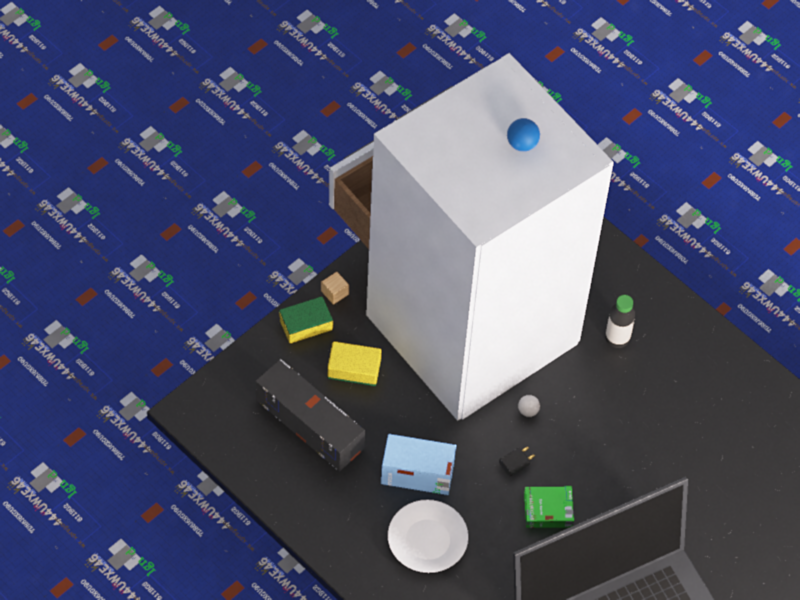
**Question:** camera to the surface at (565, 332) distance pls
Report lengths in feet.
**Answer:** Measured from the camera, the surface at (565, 332) is 15.1ft away.

**Question:** camera to the ball at (529, 406) distance pls
Report lengths in feet.
**Answer:** Measured from the camera, the ball at (529, 406) is 15.0ft away.

**Question:** camera to the box at (548, 507) distance pls
Report lengths in feet.
**Answer:** Measured from the camera, the box at (548, 507) is 14.6ft away.

**Question:** camera to the sponge at (306, 319) distance pls
Report lengths in feet.
**Answer:** Measured from the camera, the sponge at (306, 319) is 15.2ft away.

